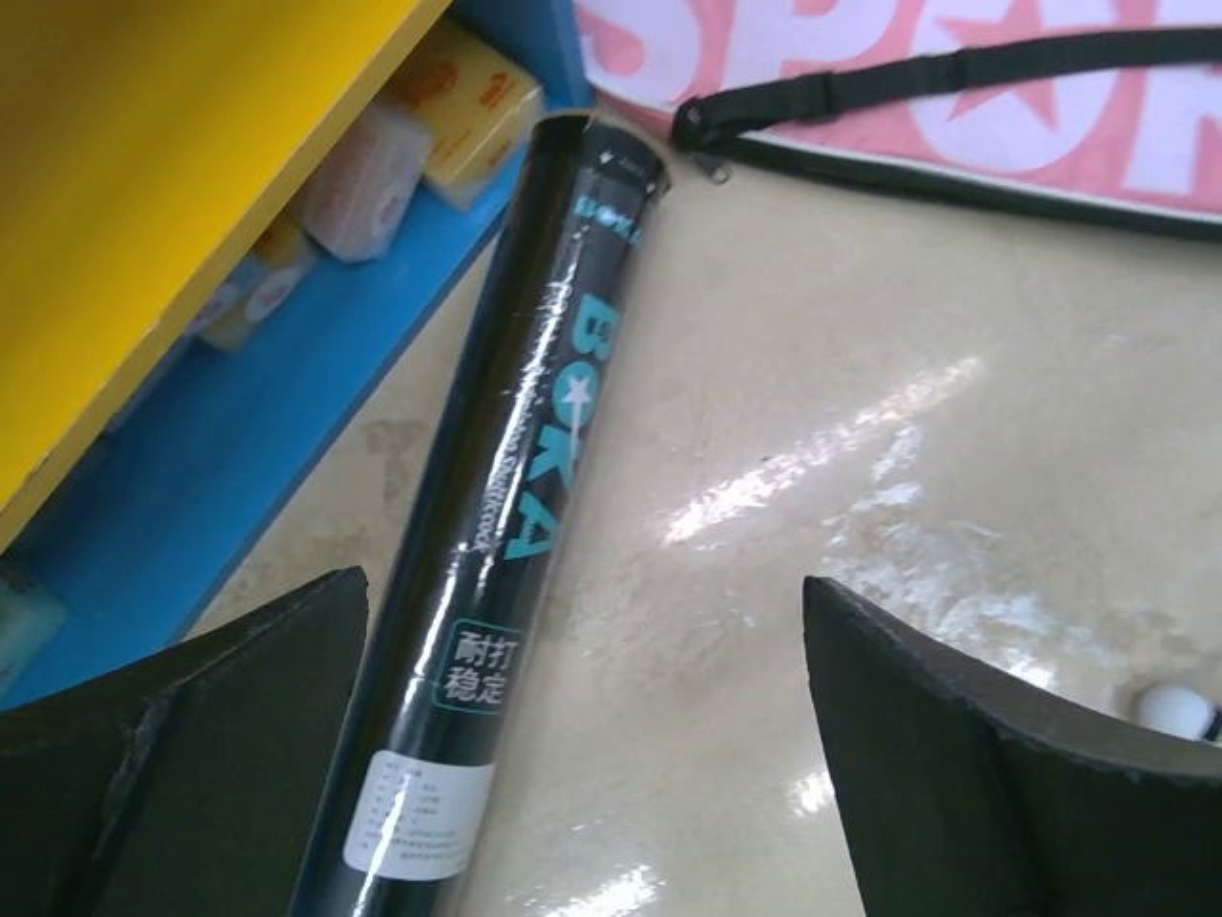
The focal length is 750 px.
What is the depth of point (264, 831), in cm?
10.4
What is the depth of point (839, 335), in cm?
35.9
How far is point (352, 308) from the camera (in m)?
0.37
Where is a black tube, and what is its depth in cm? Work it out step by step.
Position in the image: (401, 810)
Endpoints: (414, 507), (552, 547)
Span in the image = √((552 - 414)² + (547 - 507)²) = 144 px
Actual span ≈ 5.8 cm
Depth = focal length × actual span / span in the image = 750 × 5.8 / 144 = 30.2 cm
